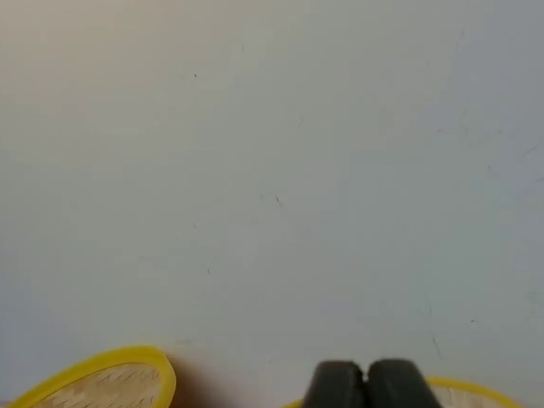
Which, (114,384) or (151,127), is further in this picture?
(114,384)

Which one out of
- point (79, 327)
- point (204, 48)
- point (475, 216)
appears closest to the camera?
point (475, 216)

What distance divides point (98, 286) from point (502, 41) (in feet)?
1.723

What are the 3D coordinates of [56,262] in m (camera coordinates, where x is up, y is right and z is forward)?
(-0.065, -0.238, 0.968)

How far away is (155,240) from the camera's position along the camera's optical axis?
881 millimetres

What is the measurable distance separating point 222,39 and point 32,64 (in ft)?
0.780

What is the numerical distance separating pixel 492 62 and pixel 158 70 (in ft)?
1.049

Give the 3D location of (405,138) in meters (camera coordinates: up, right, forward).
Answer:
(0.053, 0.110, 0.694)

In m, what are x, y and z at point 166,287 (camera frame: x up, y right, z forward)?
(-0.087, -0.109, 0.894)

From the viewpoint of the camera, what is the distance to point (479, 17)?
2.064ft

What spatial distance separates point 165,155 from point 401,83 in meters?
0.263

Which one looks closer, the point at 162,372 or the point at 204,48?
the point at 204,48

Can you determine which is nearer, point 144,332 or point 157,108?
point 157,108

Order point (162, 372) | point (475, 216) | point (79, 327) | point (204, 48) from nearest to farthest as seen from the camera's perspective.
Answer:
point (475, 216) → point (204, 48) → point (162, 372) → point (79, 327)

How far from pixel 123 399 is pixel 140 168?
0.774 ft

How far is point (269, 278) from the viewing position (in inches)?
32.23

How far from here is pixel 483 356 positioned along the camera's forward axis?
2.366 ft

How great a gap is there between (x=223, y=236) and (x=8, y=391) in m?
0.432

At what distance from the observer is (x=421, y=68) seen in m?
0.667

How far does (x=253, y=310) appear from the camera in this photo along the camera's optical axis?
842mm

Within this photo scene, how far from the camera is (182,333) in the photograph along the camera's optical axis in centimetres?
90.3

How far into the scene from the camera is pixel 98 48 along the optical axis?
83.5 centimetres

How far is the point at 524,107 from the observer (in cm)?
63.4
